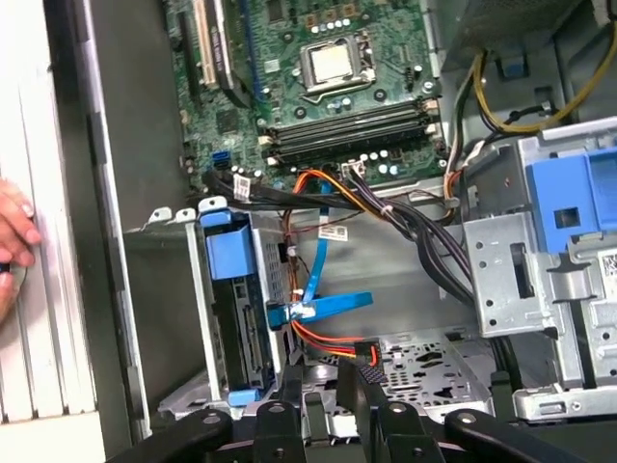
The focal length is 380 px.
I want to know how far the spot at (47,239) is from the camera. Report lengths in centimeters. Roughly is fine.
43 cm
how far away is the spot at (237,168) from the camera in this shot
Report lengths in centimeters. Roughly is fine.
36 cm
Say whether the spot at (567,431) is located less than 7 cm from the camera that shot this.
nope
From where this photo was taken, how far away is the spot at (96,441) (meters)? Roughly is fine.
0.41 m
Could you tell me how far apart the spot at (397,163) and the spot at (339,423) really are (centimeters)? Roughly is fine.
23 cm
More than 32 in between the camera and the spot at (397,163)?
nope
